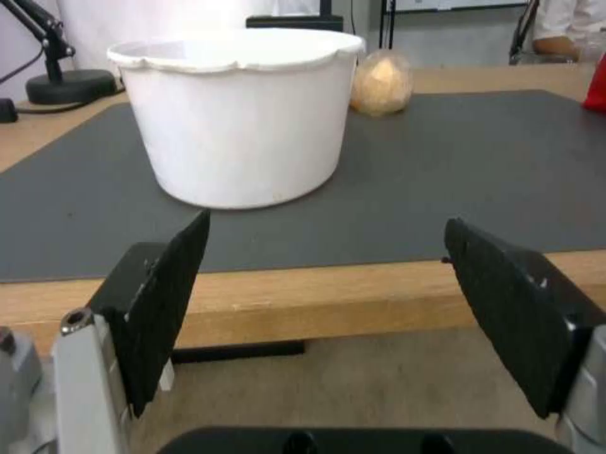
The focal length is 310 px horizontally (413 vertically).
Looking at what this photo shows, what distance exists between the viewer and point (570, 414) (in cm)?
7.4

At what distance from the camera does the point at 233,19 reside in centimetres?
73.0

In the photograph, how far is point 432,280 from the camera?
216 millimetres

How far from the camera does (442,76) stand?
69.3 cm

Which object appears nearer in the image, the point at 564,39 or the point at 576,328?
the point at 576,328

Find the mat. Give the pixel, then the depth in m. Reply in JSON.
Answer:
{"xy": [442, 171], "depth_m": 0.333}

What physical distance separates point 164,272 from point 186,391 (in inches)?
42.77

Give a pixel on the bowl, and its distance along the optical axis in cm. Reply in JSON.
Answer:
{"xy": [240, 120], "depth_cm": 22.9}

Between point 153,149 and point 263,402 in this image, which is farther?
point 263,402

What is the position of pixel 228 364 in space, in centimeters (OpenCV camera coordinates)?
(-27.0, 37.2, 111.0)

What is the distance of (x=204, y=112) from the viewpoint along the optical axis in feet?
0.738

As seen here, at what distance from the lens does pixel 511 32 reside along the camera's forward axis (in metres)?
2.829

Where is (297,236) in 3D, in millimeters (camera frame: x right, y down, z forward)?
(-4, 5, 249)

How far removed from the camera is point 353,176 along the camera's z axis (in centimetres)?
32.4

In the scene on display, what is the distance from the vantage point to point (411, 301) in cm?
20.7

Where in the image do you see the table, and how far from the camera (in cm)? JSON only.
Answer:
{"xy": [303, 296], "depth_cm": 20.4}

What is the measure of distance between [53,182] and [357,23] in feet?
9.273

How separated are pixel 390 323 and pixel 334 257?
53 mm

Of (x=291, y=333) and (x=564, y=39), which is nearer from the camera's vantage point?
(x=291, y=333)

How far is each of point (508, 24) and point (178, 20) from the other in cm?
319.8
